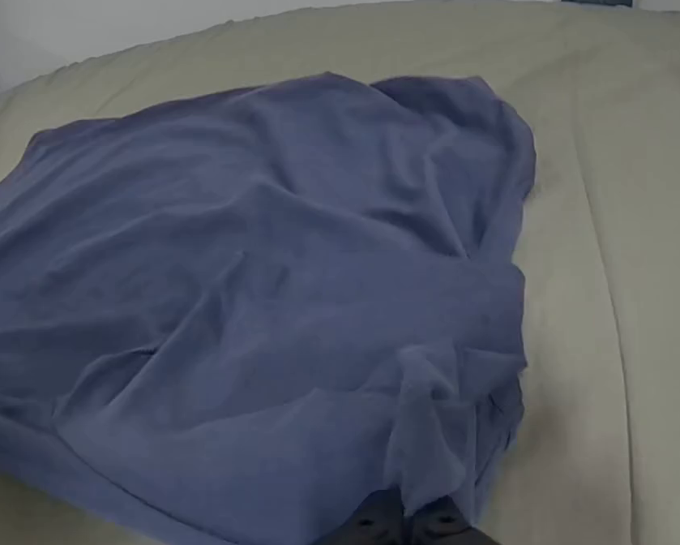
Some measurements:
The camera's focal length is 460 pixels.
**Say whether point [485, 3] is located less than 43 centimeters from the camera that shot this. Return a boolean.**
false

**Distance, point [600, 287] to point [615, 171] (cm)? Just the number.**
12.8

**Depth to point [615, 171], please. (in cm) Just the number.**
30.6

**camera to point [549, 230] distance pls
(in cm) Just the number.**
27.4

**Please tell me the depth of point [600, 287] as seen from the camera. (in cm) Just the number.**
23.6

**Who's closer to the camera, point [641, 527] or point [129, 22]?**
point [641, 527]

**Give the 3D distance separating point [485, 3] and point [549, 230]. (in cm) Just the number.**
74.7

